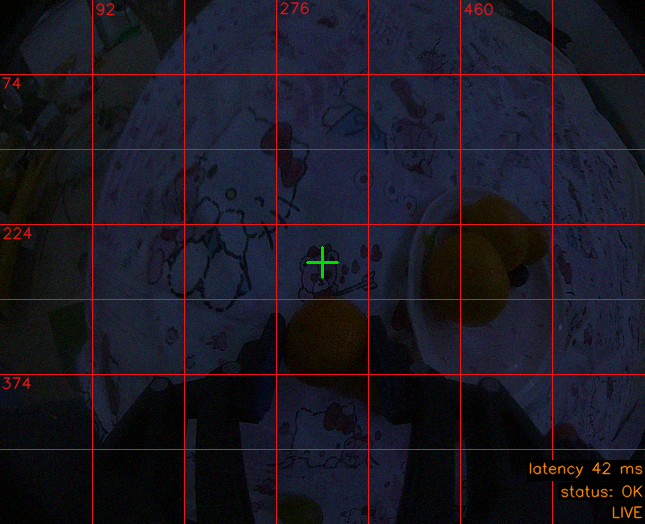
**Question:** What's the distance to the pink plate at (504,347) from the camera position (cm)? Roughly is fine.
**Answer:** 17 cm

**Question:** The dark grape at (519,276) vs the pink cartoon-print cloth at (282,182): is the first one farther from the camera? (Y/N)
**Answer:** Y

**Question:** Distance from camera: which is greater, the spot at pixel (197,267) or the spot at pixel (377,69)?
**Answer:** The spot at pixel (377,69)

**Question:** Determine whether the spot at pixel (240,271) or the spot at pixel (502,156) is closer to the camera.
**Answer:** The spot at pixel (240,271)

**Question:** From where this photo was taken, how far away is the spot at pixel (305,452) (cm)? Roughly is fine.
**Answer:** 12 cm

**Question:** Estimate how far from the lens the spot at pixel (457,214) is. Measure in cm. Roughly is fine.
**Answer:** 18 cm

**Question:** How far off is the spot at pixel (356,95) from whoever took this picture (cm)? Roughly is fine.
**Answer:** 19 cm

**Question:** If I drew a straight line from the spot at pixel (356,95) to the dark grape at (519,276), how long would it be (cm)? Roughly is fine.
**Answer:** 23 cm

